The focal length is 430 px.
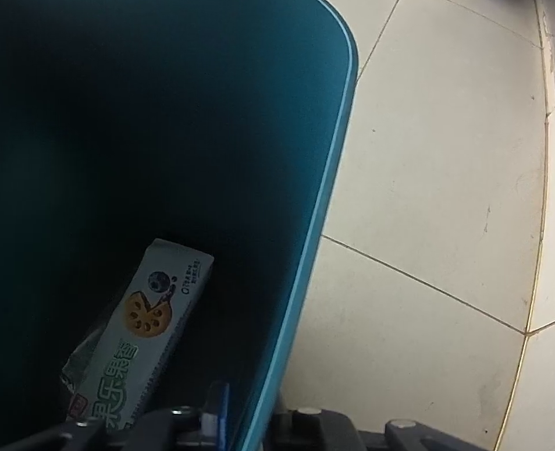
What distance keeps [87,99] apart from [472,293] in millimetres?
379

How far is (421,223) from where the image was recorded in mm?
436

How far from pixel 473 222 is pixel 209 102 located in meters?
0.355

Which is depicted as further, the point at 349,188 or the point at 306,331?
the point at 349,188

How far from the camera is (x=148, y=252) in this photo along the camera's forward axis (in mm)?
319

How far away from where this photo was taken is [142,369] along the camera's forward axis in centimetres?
28.0

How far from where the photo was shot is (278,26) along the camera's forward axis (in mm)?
145

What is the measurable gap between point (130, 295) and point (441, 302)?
286 millimetres

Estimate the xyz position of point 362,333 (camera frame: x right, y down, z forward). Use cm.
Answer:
(7.7, 9.5, 37.5)

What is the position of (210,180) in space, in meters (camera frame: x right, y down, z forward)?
(-0.038, -0.026, 0.246)

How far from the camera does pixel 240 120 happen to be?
0.195 m

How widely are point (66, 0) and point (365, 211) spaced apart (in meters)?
0.344

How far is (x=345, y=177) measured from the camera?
45.3 centimetres

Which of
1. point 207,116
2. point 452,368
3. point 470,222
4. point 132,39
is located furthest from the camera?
point 470,222

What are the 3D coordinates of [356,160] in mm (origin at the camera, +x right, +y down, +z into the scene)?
(86, -73, 466)

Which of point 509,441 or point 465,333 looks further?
point 465,333

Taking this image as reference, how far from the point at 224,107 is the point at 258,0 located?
0.062 metres

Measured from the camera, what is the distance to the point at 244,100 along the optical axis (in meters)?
0.184

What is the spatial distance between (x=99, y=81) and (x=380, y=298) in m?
0.303

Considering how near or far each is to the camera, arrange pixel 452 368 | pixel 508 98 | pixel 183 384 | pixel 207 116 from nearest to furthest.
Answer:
pixel 207 116 → pixel 183 384 → pixel 452 368 → pixel 508 98

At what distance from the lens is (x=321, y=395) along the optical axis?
0.345m

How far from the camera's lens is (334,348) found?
0.365 metres

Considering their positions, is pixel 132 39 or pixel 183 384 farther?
pixel 183 384
